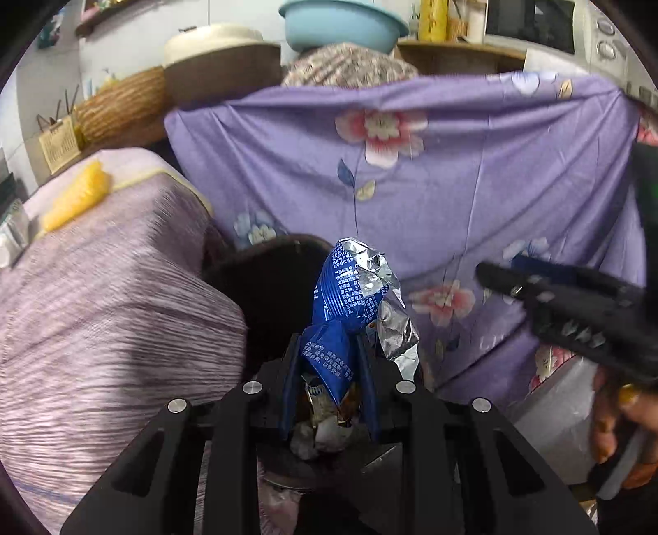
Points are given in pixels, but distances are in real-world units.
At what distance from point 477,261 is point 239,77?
22.09 inches

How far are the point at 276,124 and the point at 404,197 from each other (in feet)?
0.891

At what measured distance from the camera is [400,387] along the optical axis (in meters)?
0.076

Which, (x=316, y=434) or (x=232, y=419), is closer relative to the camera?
(x=232, y=419)

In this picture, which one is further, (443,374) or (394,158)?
(443,374)

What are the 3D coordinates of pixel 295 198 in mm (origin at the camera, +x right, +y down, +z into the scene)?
(-67, -149, 470)

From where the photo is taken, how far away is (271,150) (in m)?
0.424

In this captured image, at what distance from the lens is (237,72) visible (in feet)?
1.110

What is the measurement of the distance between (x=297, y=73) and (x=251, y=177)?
0.246 meters

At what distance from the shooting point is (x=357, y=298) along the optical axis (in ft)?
0.415

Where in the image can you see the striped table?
(103, 309)

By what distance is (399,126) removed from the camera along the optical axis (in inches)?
13.69

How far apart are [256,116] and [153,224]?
0.374m

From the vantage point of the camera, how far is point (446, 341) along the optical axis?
541mm

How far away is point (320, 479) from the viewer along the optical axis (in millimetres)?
166

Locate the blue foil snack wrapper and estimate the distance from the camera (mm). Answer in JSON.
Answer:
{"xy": [350, 305], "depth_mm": 126}

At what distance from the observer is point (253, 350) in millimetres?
404

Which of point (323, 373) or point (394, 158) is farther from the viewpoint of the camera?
point (394, 158)

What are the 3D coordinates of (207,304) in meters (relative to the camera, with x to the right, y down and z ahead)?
(-0.072, 0.017, 0.135)
